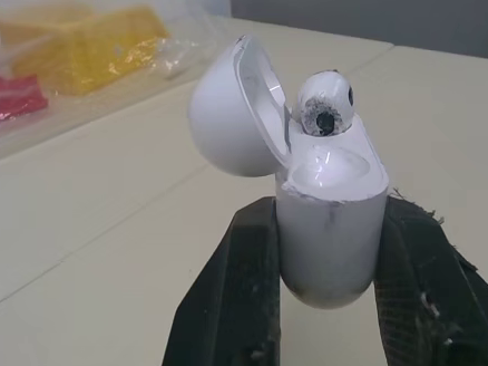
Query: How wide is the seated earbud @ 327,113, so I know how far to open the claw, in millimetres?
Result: Best guess: 10 millimeters.
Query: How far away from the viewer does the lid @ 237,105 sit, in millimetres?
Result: Looks like 71 millimeters.
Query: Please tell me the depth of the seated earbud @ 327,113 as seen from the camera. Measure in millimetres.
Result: About 81 millimeters.
